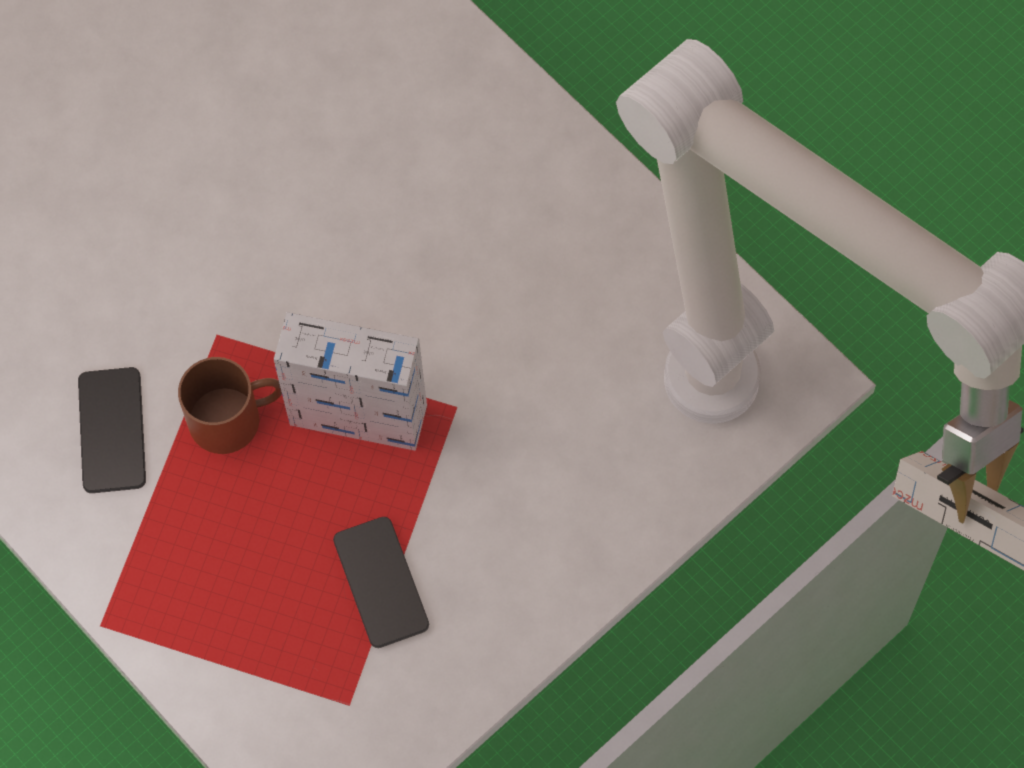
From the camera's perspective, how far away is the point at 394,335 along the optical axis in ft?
10.199

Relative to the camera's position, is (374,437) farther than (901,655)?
No

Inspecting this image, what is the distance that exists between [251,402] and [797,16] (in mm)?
1411

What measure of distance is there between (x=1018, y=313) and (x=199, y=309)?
1101 mm

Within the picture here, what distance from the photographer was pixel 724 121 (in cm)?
274.9

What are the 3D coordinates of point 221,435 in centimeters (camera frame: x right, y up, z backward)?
(-34.7, -6.1, -322.4)

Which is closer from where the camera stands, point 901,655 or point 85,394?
point 85,394

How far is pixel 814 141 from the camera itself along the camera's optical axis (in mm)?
4163

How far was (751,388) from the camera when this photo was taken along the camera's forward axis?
3268 mm

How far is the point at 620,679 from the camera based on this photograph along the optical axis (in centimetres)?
384.6

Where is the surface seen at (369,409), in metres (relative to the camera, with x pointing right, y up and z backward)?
(-0.168, -0.030, -3.183)

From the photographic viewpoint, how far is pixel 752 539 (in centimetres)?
392.2

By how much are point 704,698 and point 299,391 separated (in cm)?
59.4

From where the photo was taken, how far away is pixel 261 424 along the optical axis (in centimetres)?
329.6

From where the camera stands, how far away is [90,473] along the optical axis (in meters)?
3.267

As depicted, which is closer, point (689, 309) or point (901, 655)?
point (689, 309)

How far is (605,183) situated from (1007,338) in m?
0.819
